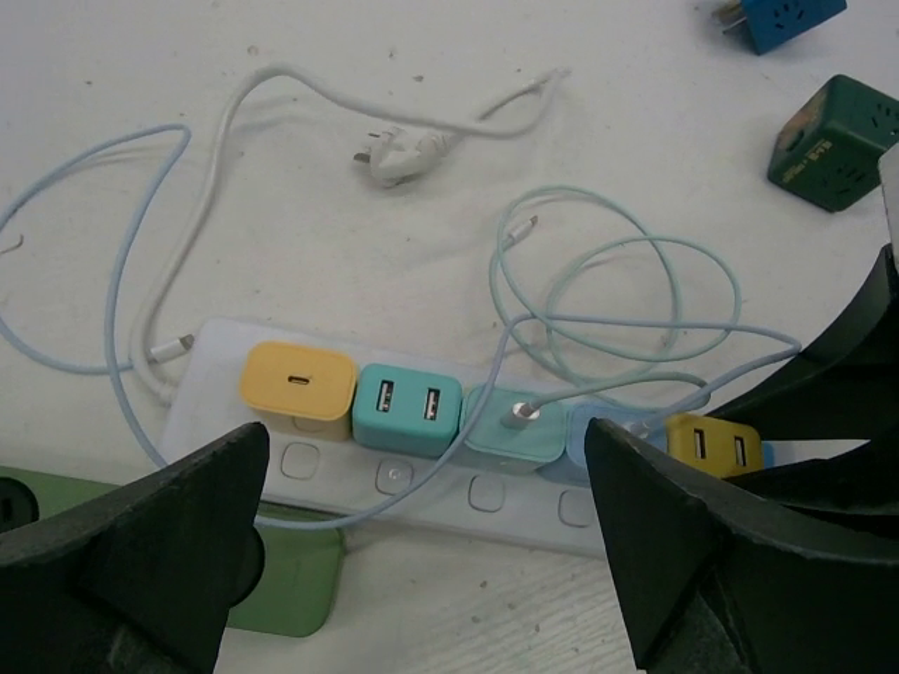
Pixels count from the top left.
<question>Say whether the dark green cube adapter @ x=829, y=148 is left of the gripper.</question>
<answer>No.</answer>
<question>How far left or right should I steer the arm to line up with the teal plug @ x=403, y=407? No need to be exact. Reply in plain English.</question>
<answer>Probably 13 millimeters to the left.</answer>
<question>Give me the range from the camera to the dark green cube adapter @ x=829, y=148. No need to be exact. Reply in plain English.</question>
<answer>337 millimeters from the camera.</answer>
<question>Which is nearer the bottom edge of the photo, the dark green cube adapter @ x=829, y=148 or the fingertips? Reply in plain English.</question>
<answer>The fingertips are closer to the bottom edge than the dark green cube adapter @ x=829, y=148.</answer>
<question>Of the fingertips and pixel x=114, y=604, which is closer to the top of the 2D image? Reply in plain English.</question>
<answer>The fingertips are closer to the top edge than pixel x=114, y=604.</answer>
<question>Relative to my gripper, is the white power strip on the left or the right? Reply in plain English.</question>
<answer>That's right.</answer>
